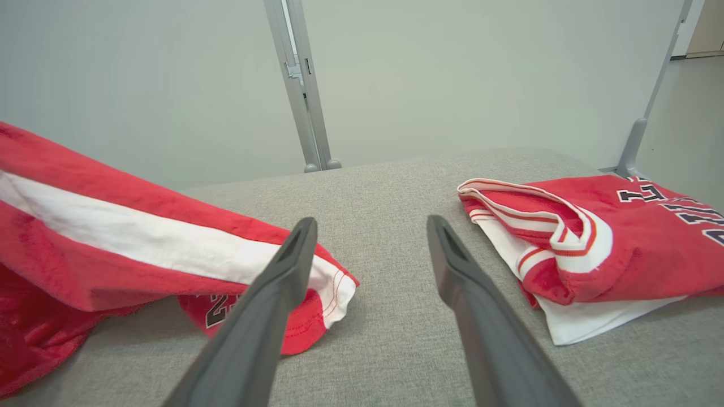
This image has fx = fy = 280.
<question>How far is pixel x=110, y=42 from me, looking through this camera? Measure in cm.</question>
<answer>That's 55.4 cm.</answer>
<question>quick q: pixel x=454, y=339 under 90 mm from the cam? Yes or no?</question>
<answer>No</answer>
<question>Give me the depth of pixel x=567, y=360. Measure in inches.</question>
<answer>About 6.7 in from the camera.</answer>
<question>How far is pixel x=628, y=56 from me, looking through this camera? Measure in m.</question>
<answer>Roughly 0.691 m from the viewpoint.</answer>
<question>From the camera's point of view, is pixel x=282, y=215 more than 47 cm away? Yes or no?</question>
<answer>No</answer>
